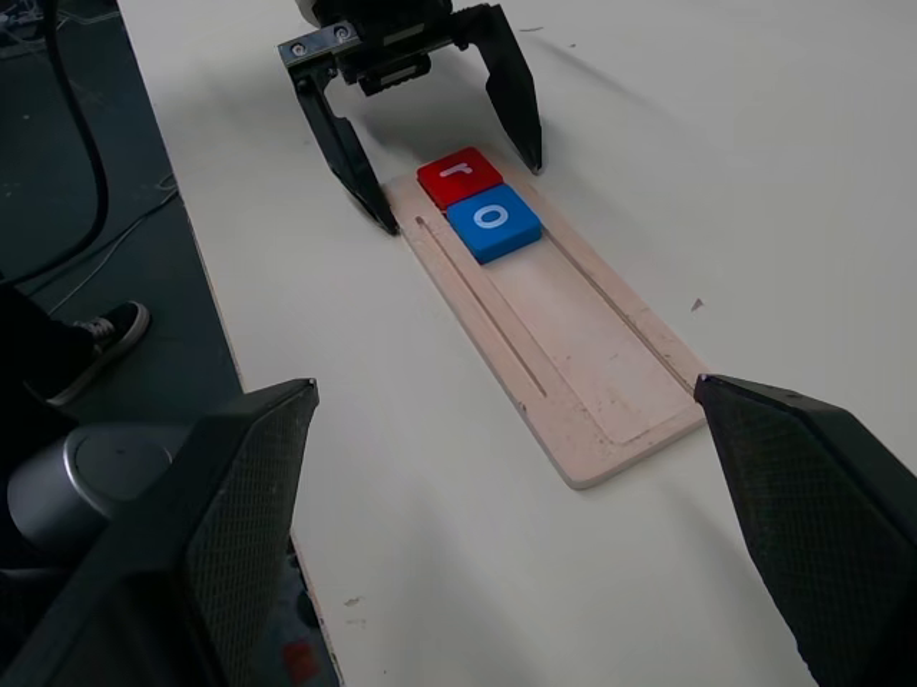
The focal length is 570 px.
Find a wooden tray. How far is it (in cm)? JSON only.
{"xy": [593, 371], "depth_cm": 19.0}
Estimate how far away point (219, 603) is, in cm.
6.2
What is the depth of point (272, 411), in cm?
8.2
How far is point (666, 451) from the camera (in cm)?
17.2
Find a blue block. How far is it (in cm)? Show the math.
Position in the image: (495, 222)
Opposite edges: (462, 237), (527, 207)
Span in the image = sqrt((527 - 462)^2 + (237 - 207)^2) = 72 px
True span ≈ 3.0 cm
Distance from the camera = focal length * true span / span in the image = 570 * 3.0 / 72 = 23.8 cm
